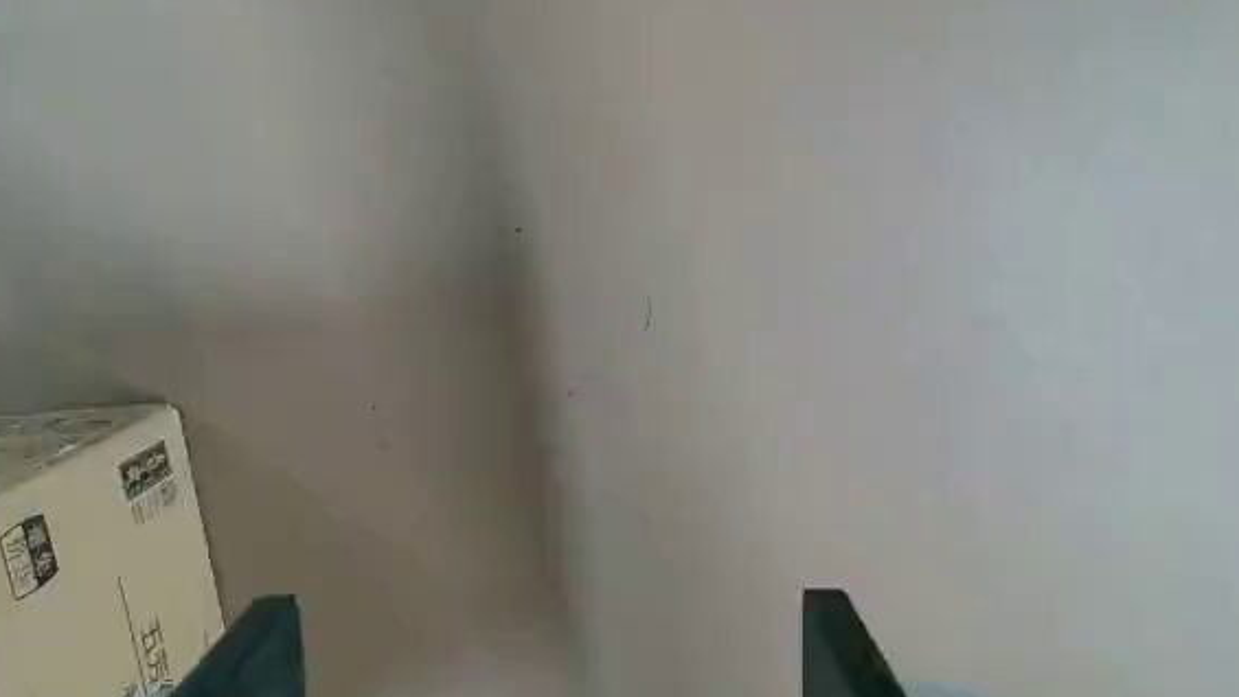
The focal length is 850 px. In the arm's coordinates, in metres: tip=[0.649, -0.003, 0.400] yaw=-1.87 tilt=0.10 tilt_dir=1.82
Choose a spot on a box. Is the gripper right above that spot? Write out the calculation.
Box: at (60, 592)
Where the gripper would land: (644, 284)
Error right in the picture ≈ -0.315 m
Error up in the picture ≈ -0.152 m
Picture right, in the arm's axes = (cos(yaw), sin(yaw)) = (cos(-1.87), sin(-1.87)) = (-0.295, -0.956)
Picture up, in the arm's axes = (-sin(yaw), cos(yaw)) = (0.956, -0.295)
Move = error right · picture right + error up · picture up = -0.315 · (-0.295, -0.956) + (-0.152) · (0.956, -0.295) = (-0.052, 0.346) m
New position = tip + move = (0.649, -0.003) + (-0.052, 0.346) = (0.597, 0.343) m
Length of the move = √((-0.052)² + 0.346²) = 0.350 m
Lined up (within 0.02 m)? 0.350 ≥ 0.02, so no
